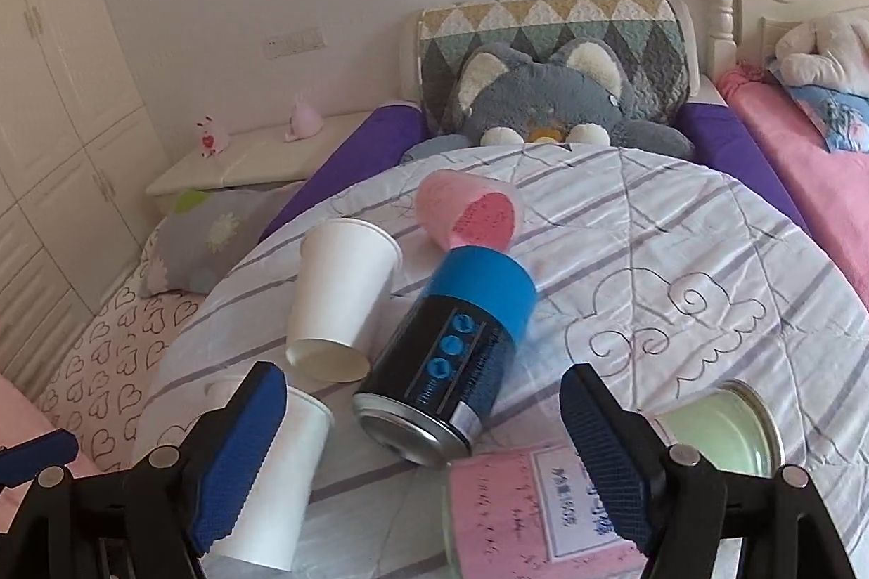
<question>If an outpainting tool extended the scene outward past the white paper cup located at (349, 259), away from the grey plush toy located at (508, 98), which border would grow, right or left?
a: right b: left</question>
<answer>b</answer>
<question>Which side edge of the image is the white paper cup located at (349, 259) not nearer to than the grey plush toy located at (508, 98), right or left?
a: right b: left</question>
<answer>a</answer>
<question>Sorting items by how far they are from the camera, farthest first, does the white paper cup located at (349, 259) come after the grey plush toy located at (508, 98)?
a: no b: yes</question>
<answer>b</answer>
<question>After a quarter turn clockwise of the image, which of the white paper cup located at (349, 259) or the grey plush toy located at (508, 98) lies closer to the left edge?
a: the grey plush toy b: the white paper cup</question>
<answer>b</answer>
